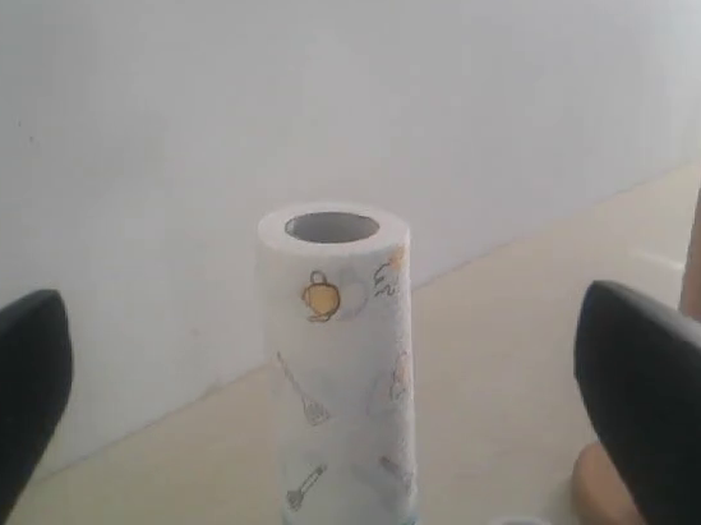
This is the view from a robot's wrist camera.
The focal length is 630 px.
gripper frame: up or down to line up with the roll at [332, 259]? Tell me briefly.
The gripper should go down.
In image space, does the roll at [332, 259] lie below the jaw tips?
No.
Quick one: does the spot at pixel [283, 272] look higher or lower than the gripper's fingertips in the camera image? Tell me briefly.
In the camera image, the spot at pixel [283, 272] appears higher than the gripper's fingertips.
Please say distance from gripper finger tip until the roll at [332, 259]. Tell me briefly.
About 16.8 cm from the roll.
